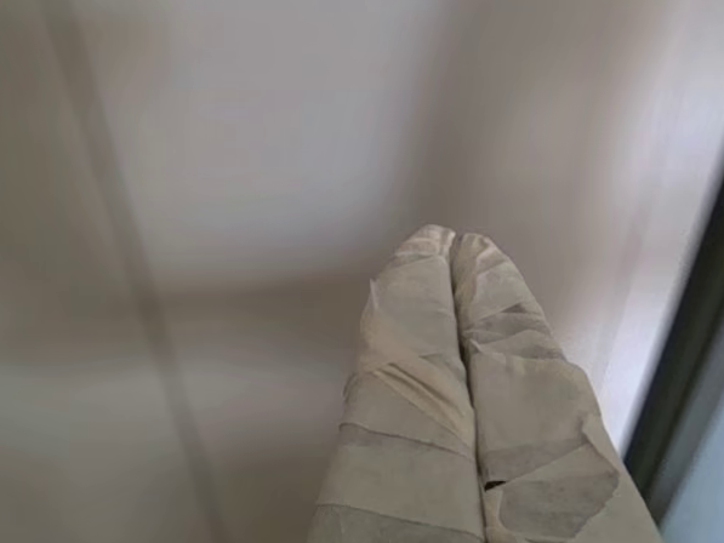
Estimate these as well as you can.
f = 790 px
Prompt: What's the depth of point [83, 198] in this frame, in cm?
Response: I'd estimate 60.5 cm.

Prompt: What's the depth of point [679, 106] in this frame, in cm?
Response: I'd estimate 66.1 cm.

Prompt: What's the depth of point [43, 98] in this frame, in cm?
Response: I'd estimate 54.7 cm.

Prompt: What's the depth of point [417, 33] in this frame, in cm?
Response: I'd estimate 56.9 cm.

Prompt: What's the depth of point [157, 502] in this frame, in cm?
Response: I'd estimate 89.1 cm.

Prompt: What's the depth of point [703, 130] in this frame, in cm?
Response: I'd estimate 68.3 cm.

